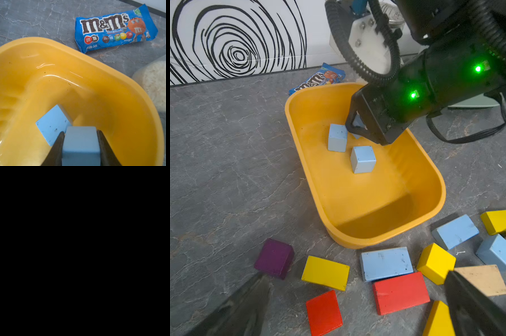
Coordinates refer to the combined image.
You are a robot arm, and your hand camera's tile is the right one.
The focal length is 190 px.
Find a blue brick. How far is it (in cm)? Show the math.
Location: (385, 262)
Endpoints: (361, 267), (410, 258)
Size in the image = √((410 - 361)² + (267 - 258)²) = 50 px
Physical size ≈ 6.1 cm
Depth = focal length · physical size / size in the image = 190 · 6.1 / 50 = 23.2 cm
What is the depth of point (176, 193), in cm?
24.9
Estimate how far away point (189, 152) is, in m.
0.283
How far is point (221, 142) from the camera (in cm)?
30.2
